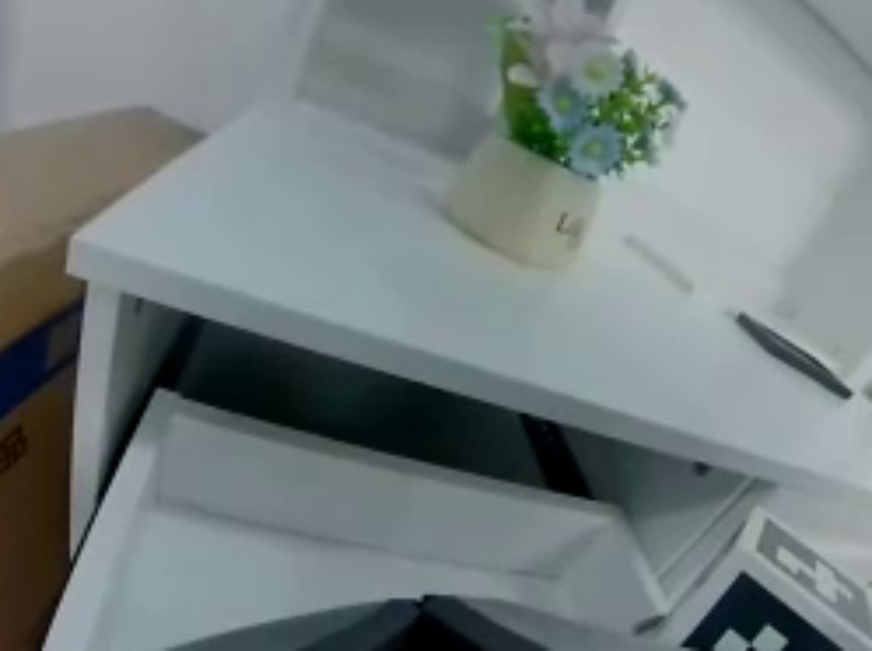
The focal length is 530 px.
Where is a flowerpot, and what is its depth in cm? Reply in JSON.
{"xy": [534, 201], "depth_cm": 37.8}
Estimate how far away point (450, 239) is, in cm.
36.5
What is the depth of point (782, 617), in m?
0.129
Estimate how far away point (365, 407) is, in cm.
48.8
